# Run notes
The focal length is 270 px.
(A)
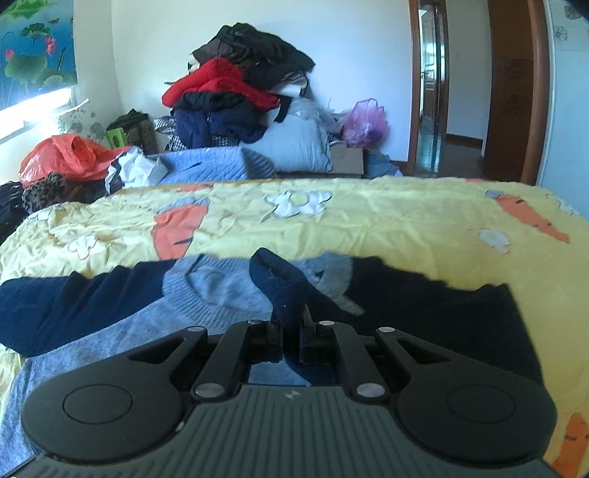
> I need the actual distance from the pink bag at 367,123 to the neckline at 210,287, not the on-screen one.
About 1.71 meters
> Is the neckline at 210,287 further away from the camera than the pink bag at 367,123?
No
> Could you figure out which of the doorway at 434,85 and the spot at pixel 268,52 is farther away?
The doorway at 434,85
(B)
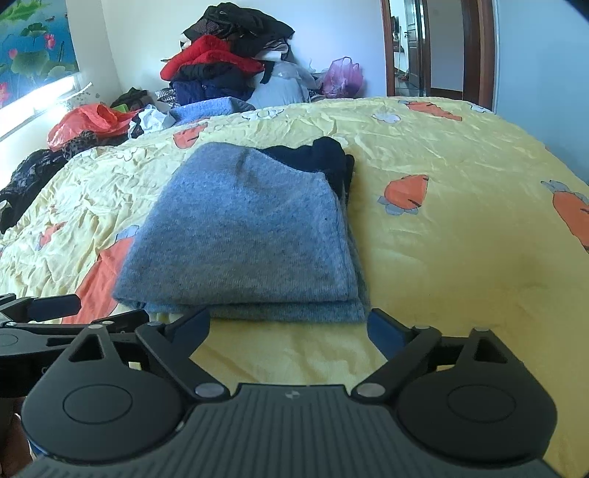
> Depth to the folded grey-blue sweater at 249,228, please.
About 0.25 meters
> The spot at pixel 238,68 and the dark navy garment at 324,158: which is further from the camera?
The spot at pixel 238,68
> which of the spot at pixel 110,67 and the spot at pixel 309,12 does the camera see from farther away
The spot at pixel 110,67
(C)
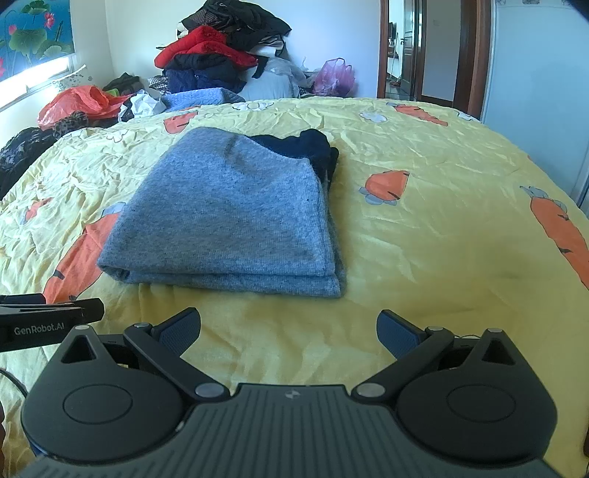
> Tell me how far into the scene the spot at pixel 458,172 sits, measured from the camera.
About 0.34 meters
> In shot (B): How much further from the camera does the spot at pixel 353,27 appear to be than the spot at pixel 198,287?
About 1.48 meters
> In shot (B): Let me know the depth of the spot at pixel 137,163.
About 0.52 meters
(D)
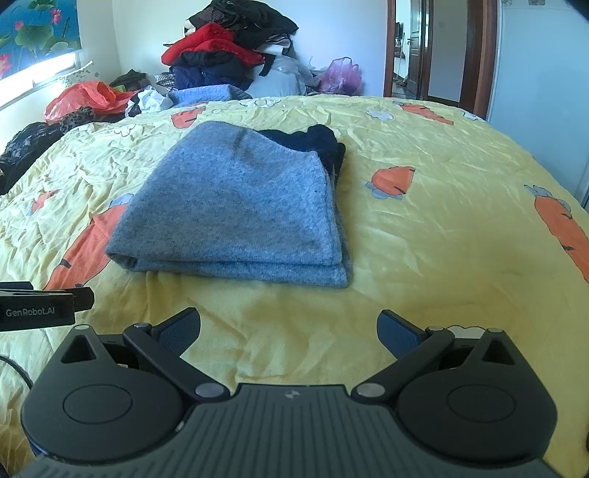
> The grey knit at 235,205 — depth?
About 0.26 meters
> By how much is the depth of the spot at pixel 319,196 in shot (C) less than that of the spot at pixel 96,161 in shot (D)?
0.22 meters
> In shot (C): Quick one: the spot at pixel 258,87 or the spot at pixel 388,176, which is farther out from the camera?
The spot at pixel 258,87
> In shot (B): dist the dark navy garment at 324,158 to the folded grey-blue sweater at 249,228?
About 0.13 meters
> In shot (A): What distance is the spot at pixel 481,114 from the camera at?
About 2.79 meters
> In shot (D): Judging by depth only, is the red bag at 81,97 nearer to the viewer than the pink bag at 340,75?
Yes
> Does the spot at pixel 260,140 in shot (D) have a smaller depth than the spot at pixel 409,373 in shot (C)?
No
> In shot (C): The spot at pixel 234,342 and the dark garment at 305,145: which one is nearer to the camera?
The spot at pixel 234,342
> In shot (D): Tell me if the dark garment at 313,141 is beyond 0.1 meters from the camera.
Yes
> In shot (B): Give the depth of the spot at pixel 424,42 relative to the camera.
About 2.73 meters
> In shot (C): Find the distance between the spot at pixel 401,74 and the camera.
About 3.41 meters
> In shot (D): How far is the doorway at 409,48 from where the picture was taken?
About 3.19 meters
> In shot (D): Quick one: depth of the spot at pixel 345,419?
About 0.05 meters
